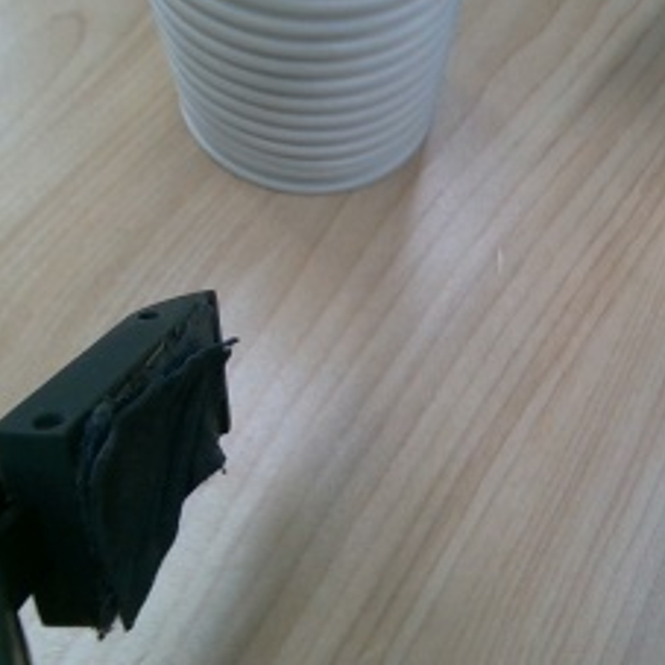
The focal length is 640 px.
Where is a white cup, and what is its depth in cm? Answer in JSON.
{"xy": [306, 42], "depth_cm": 12.3}
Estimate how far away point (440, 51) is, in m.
0.150
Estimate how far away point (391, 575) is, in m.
0.133
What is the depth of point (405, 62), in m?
0.139
